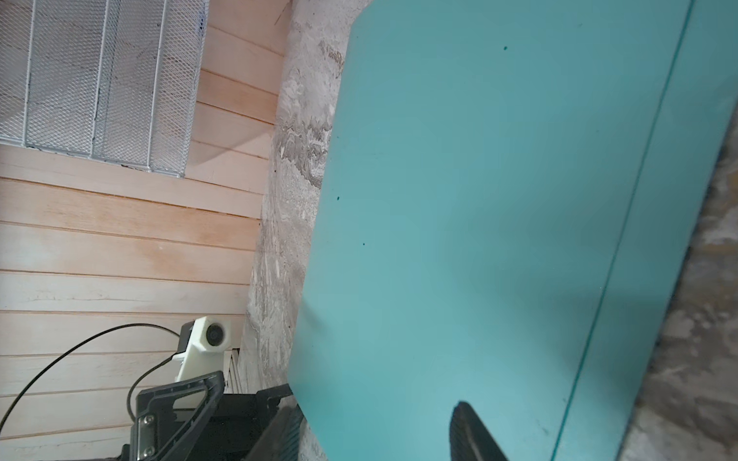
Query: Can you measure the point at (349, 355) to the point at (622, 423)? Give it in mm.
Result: 164 millimeters
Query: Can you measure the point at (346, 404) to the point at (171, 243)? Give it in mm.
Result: 552 millimeters
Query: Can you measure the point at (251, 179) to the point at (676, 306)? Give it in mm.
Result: 682 millimeters
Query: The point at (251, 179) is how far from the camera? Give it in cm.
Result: 67.5 centimeters
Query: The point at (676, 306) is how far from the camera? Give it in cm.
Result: 8.8 centimeters
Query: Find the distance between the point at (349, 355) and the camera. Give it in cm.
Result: 22.9 centimeters
